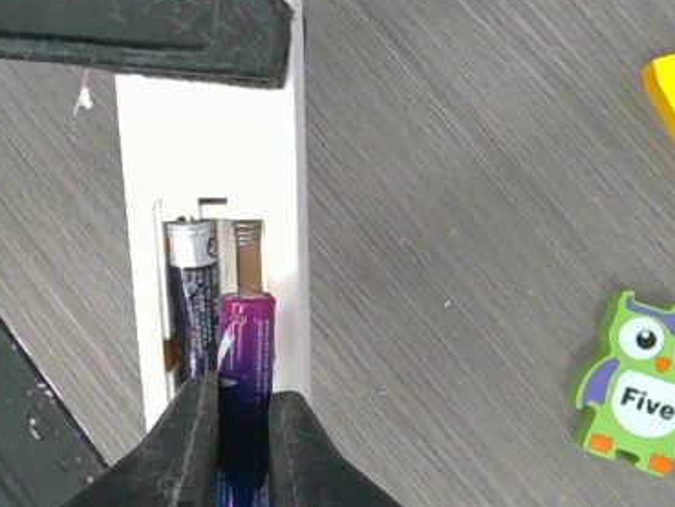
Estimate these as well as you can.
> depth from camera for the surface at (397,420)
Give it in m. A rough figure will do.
0.36 m
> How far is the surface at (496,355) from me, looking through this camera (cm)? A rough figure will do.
36 cm
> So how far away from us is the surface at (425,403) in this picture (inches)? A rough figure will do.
14 in
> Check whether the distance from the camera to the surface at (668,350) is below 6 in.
No
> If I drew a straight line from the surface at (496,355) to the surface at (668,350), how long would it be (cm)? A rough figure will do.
7 cm
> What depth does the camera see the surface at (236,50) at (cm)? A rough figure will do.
14 cm
